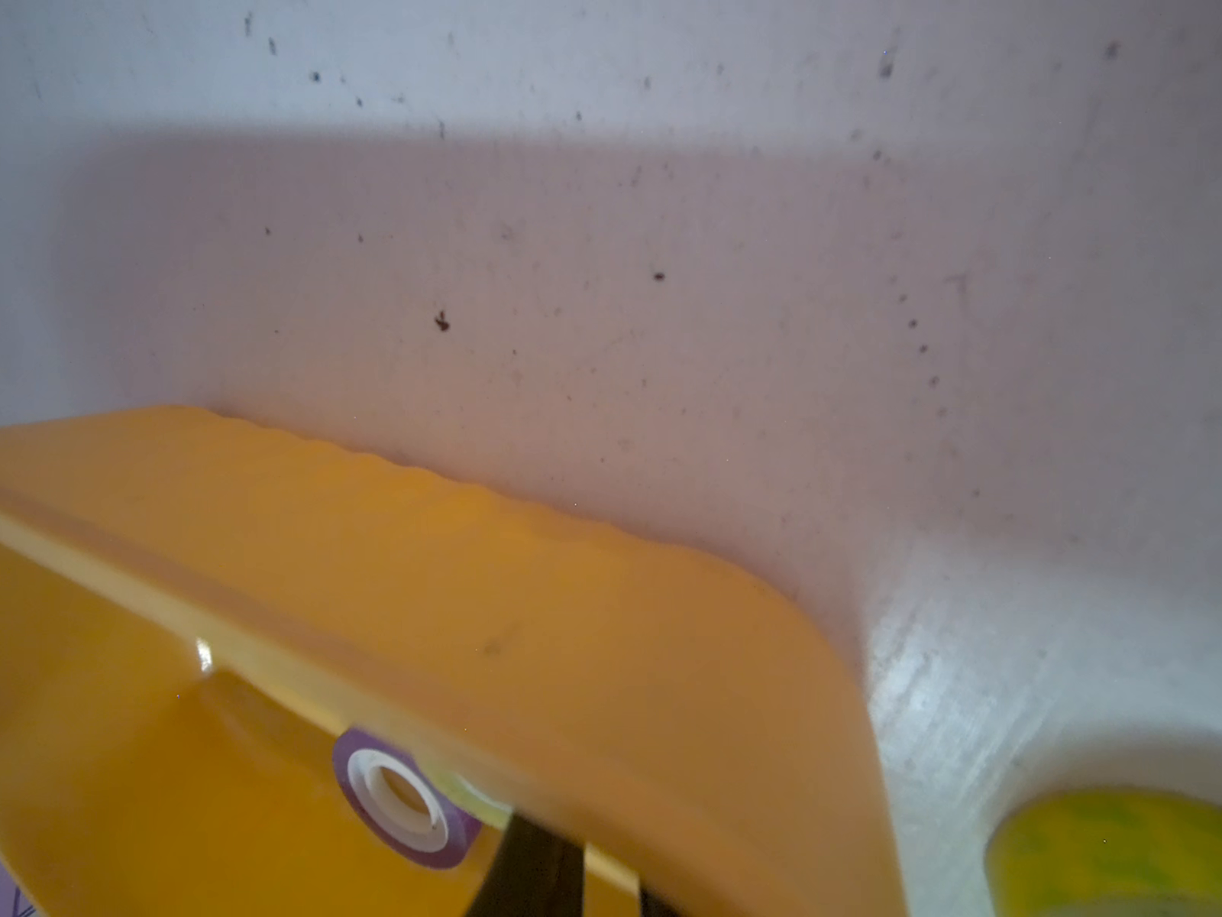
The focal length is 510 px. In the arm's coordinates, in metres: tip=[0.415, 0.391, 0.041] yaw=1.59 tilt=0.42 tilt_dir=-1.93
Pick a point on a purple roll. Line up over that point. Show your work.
Purple roll: pixel (430, 835)
Where the gripper would land: (673, 660)
Gap right in the picture ≈ -0.079 m
Gap up in the picture ≈ -0.084 m
Picture right, in the arm's axes = (cos(yaw), sin(yaw)) = (cos(1.59), sin(1.59)) = (-0.019, 1.000)
Picture up, in the arm's axes = (-sin(yaw), cos(yaw)) = (-1.000, -0.019)
Move = gap right × picture right + gap up × picture up = -0.079 × (-0.019, 1.000) + (-0.084) × (-1.000, -0.019) = (0.086, -0.077) m
Goal = tip + move = (0.415, 0.391) + (0.086, -0.077) = (0.501, 0.314) m
Distance to move = √(0.086² + (-0.077)²) = 0.115 m
Lined up to begin with (within 0.02 m)? 0.115 ≥ 0.02, so no
